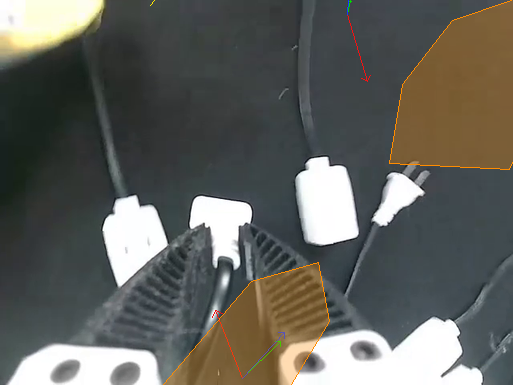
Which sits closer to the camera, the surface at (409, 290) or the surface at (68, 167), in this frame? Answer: Closer: the surface at (68, 167)
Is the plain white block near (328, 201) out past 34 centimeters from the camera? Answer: no
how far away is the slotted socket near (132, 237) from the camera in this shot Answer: Close to 20.2 centimeters.
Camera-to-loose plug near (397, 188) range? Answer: The loose plug near (397, 188) sits about 26.7 centimeters away.
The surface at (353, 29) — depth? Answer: About 26.3 centimeters from the camera.
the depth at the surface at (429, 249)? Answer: I'd estimate 29.6 centimeters.
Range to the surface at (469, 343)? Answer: 31.7 centimeters.
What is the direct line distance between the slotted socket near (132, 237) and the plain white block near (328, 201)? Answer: I'd say 12.3 centimeters.
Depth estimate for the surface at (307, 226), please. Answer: It's 24.3 centimeters away.
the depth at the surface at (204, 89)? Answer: Maybe 22.5 centimeters.
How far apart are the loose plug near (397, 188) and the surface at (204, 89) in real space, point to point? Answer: They're about 15.4 centimeters apart.
